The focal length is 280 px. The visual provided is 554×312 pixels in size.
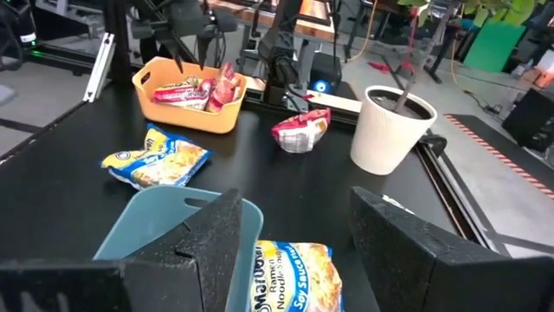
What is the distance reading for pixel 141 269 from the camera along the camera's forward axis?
0.041 meters

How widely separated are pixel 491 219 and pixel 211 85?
2.067 m

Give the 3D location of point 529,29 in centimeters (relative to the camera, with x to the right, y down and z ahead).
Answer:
(385.8, -186.8, 423.1)

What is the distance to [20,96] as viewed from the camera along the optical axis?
1899 millimetres

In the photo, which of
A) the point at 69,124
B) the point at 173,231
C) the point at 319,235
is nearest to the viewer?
the point at 173,231

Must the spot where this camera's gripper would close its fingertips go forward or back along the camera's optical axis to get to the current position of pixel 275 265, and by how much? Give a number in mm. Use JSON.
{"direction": "forward", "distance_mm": 206}

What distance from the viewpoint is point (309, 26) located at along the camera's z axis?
1.534m

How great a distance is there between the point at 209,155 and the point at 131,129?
6.57 inches

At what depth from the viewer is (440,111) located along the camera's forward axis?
315.6 cm

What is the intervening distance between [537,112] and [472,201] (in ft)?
5.349

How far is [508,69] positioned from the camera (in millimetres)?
4550

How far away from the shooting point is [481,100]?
371.4cm

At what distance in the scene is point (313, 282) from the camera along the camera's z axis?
1.020ft

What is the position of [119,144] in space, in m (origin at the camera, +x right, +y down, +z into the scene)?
(-0.267, -0.016, 0.483)

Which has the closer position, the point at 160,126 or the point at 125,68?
the point at 160,126

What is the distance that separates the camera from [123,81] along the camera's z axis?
0.645 m

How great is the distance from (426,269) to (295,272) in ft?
0.905

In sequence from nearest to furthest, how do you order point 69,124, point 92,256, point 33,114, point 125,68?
point 92,256 → point 69,124 → point 125,68 → point 33,114

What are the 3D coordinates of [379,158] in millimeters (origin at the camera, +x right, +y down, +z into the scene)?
(198, 9, 531)

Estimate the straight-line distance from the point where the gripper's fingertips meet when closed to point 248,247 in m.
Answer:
0.238

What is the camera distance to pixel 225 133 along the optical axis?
0.572m

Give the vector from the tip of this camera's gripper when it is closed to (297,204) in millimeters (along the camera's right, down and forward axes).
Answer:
(26, 63, 345)

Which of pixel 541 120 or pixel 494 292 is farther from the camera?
pixel 541 120

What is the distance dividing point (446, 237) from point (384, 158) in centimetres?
49.1

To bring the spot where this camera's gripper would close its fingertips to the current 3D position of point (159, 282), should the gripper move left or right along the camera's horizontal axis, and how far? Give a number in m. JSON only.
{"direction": "left", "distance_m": 0.029}

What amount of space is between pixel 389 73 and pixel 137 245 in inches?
158.90

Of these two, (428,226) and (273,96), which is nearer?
(428,226)
